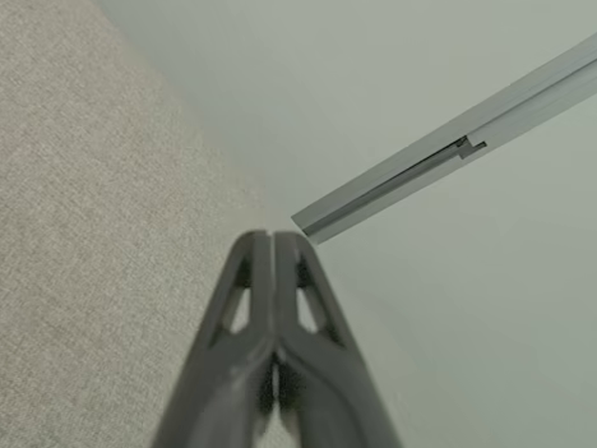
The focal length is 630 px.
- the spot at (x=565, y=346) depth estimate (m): 0.964
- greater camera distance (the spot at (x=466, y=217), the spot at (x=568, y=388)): spot at (x=568, y=388)
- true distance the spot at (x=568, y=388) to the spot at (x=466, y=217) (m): 0.384
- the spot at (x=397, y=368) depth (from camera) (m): 0.521
